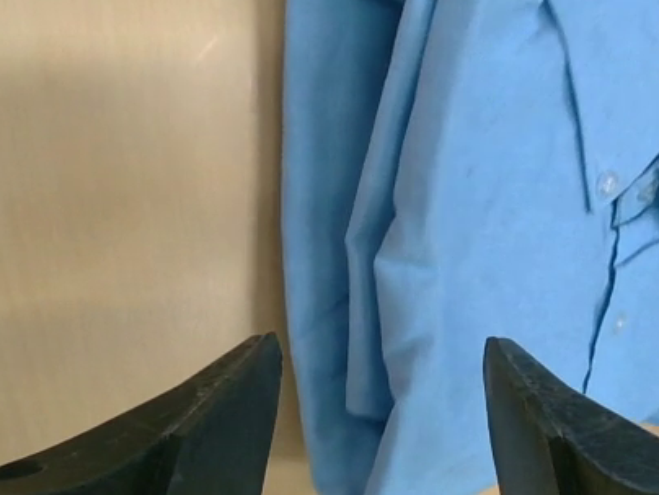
Prompt: Find the depth of the spot at pixel (255,280).
Response: 9.3 inches

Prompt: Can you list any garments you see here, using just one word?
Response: Shirt

Prompt: How much extra distance from the camera does the spot at pixel (54,392) have compared with the spot at pixel (255,433)?
Response: 3.3 inches

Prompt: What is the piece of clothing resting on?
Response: It is lying on a light tan, wood-like surface.

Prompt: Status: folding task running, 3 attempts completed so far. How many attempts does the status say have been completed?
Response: The status says 3 attempts have been completed.

Prompt: What's the distance to the shirt at (532,205) from the camera position?
Response: 9.1 inches

Prompt: Which lies at the greater depth: the spot at pixel (499,410) or the spot at pixel (175,203)?
Response: the spot at pixel (175,203)

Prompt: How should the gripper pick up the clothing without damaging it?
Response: Pinch a fold of the fabric gently and lift slowly, keeping clear of the buttons.

